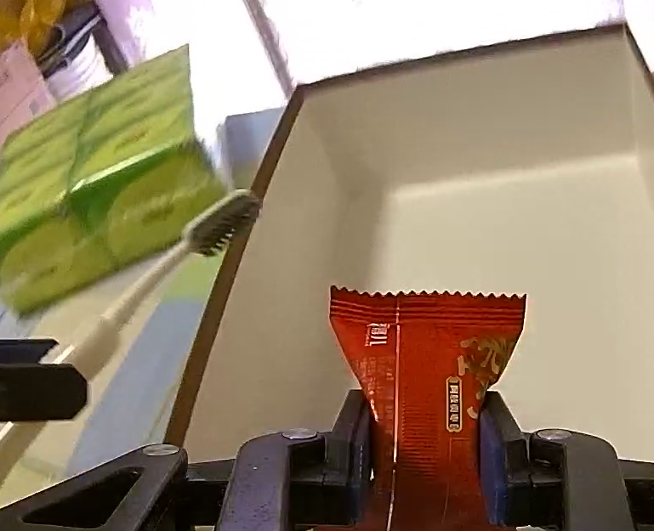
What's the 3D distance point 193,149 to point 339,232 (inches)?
5.7 in.
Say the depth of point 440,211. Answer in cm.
47.5 cm.
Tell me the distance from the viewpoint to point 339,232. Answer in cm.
48.9 cm.
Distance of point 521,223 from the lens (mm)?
436 mm.
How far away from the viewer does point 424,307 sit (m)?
0.136 m.
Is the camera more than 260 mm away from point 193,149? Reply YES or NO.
YES.
